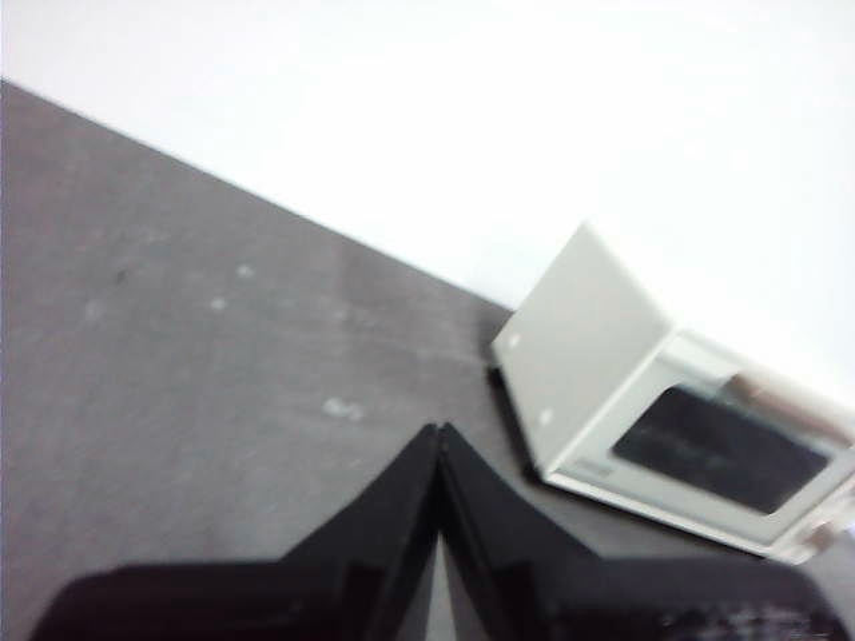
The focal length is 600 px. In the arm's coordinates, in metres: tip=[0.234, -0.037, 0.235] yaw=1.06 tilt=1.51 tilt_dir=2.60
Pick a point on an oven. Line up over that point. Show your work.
Oven: pixel (667, 428)
Spot straight below the gripper: below the picture
Offset right in the picture: about 0.276 m
Offset up in the picture: about 0.331 m
Picture right, in the arm's axes = (cos(yaw), sin(yaw)) = (cos(1.06), sin(1.06)) = (0.489, 0.872)
Picture up, in the arm's axes = (-sin(yaw), cos(yaw)) = (-0.872, 0.489)
Move = offset right * picture right + offset up * picture up = 0.276 * (0.489, 0.872) + 0.331 * (-0.872, 0.489) = (-0.154, 0.403) m
Target = tip + move = (0.234, -0.037) + (-0.154, 0.403) = (0.080, 0.366) m
Length of the move = sqrt((-0.154)^2 + 0.403^2) = 0.431 m
Already lined up (within 0.02 m)? 0.431 >= 0.02, so no
